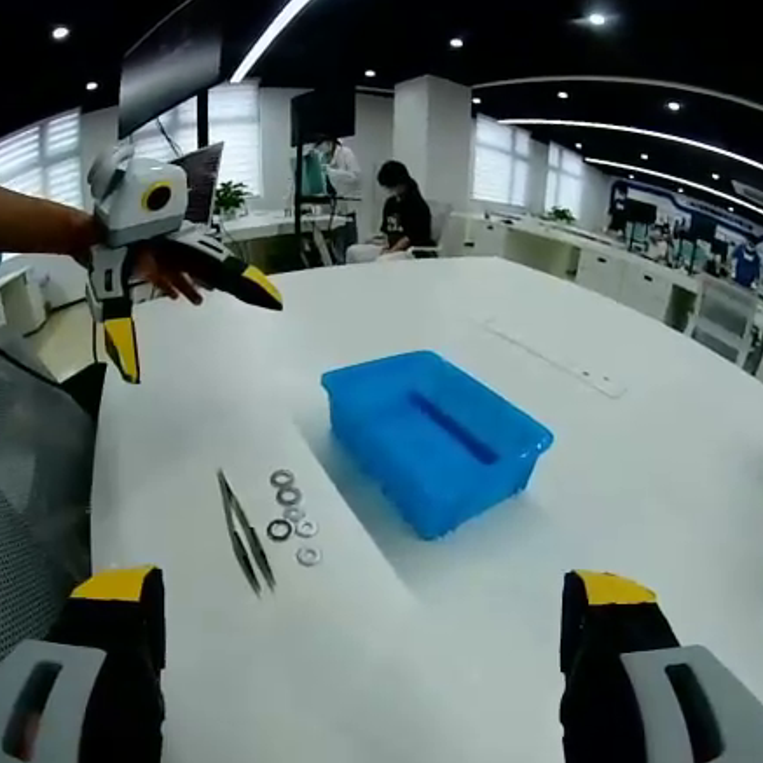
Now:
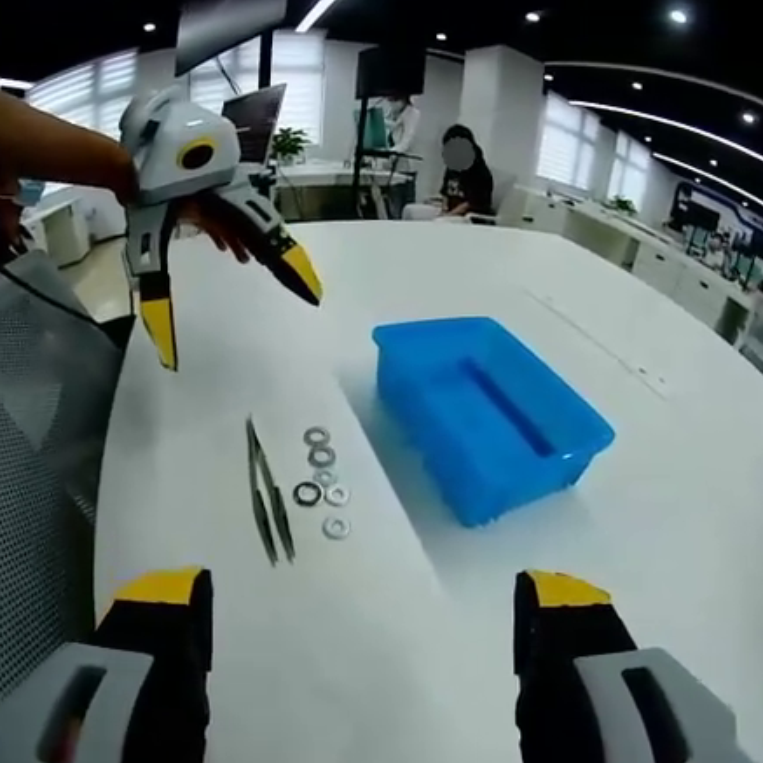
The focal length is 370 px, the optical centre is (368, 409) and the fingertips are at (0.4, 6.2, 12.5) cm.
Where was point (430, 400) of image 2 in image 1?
[381, 434]
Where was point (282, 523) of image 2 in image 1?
[260, 558]
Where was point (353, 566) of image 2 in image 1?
[327, 588]
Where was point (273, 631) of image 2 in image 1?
[263, 652]
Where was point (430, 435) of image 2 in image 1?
[384, 465]
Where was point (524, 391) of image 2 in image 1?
[468, 413]
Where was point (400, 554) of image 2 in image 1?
[369, 572]
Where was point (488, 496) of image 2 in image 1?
[442, 511]
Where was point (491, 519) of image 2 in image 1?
[449, 530]
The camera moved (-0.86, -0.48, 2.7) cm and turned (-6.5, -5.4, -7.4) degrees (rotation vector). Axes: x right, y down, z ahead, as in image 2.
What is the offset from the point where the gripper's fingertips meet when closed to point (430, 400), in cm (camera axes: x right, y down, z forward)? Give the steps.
In image 1: (381, 434)
Lens distortion: too large to triangulate
Depth ≈ 22.5 cm
Right of the camera = (x − centre x) × depth / focal length = (430 − 368) × 22.5 / 370 = 3.8 cm
Down from the camera = (y − centre y) × depth / focal length = (400 − 409) × 22.5 / 370 = -0.5 cm
From the fingertips = (right, down, depth) − fingertips = (3.8, -0.5, 22.5) − (0.4, 6.2, 12.5) = (3.4, -6.7, 10.0) cm
Between the fingers? no
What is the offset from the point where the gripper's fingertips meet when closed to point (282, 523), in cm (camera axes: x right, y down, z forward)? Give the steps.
In image 1: (260, 558)
Lens distortion: too large to triangulate
Depth ≈ 21.0 cm
Right of the camera ≈ -5.1 cm
Down from the camera ≈ 6.8 cm
From the fingertips = (right, down, depth) − fingertips = (-5.1, 6.8, 21.0) − (0.4, 6.2, 12.5) = (-5.5, 0.6, 8.5) cm
Between the fingers? no
